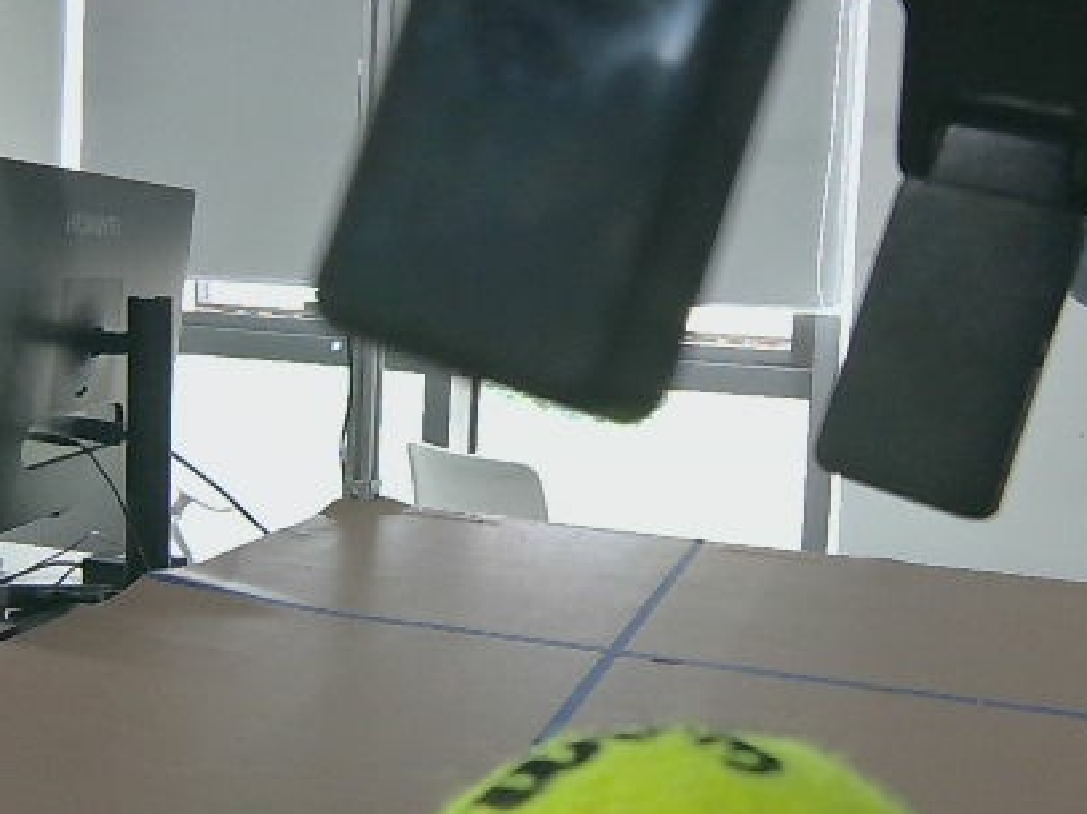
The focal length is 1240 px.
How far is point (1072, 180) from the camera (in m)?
0.18
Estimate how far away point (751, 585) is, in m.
1.12
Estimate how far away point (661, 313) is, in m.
0.09
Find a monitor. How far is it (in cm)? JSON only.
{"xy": [17, 268], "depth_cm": 102.9}
